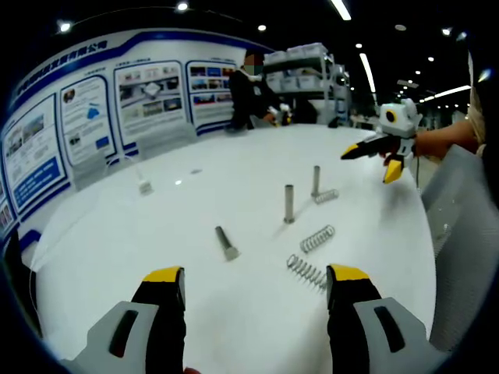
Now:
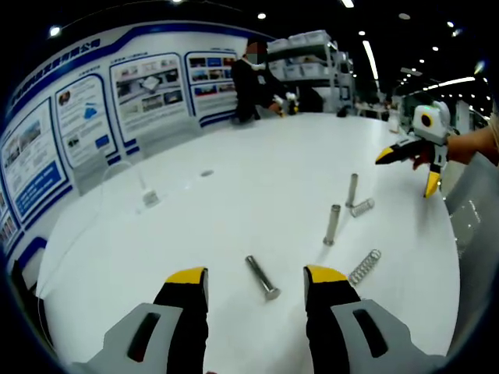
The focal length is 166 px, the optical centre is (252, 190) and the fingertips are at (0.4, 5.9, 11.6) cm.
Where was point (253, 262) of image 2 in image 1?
[220, 230]
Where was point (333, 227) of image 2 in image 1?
[290, 206]
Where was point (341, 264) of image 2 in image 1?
[297, 238]
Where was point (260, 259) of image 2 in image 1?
[227, 230]
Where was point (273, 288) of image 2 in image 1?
[231, 247]
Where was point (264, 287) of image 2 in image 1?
[224, 244]
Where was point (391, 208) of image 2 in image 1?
[356, 197]
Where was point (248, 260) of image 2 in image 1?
[217, 229]
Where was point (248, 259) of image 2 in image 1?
[217, 228]
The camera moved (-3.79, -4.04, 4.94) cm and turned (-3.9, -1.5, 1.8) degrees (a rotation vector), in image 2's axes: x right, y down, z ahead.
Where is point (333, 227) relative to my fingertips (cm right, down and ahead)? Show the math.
Match in image 1: (290, 206)
Lens distortion: too large to triangulate
Depth ≈ 17.5 cm
Right of the camera ≈ 9.5 cm
Down from the camera ≈ 4.4 cm
From the fingertips = (right, down, depth) - fingertips = (9.5, 4.4, 17.5) - (0.4, 5.9, 11.6) = (9.1, -1.5, 5.9) cm
Between the fingers? no
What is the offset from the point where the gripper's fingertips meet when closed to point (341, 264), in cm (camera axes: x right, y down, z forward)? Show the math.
Match in image 1: (297, 238)
Lens distortion: too large to triangulate
Depth ≈ 16.1 cm
Right of the camera ≈ 10.4 cm
Down from the camera ≈ 8.7 cm
From the fingertips = (right, down, depth) - fingertips = (10.4, 8.7, 16.1) - (0.4, 5.9, 11.6) = (10.0, 2.8, 4.5) cm
Between the fingers? no
